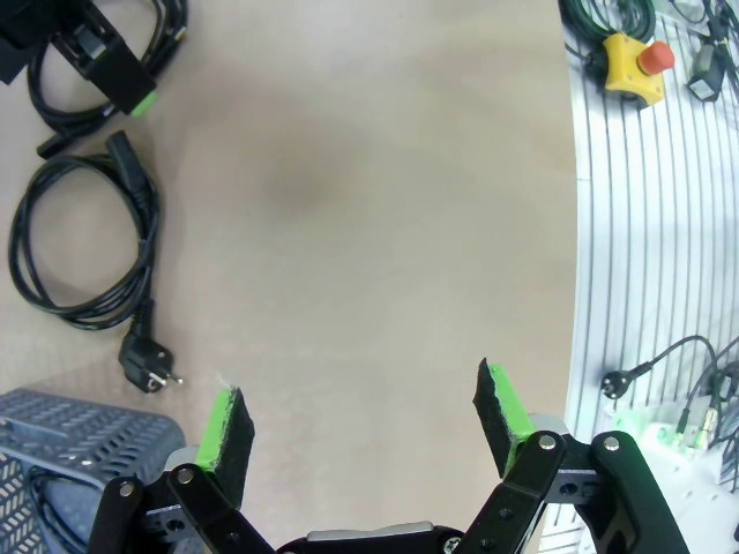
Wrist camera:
Please report the distance between the lens and the yellow emergency button @ (628, 62). (in cm) Roughly is fine.
Answer:
around 39 cm
The surface at (636, 314) and the surface at (260, 332): which of them is farther from the lens?
Answer:
the surface at (636, 314)
Estimate the distance between the camera and the surface at (468, 499). (in cm) Roughly is fine.
Answer:
around 32 cm
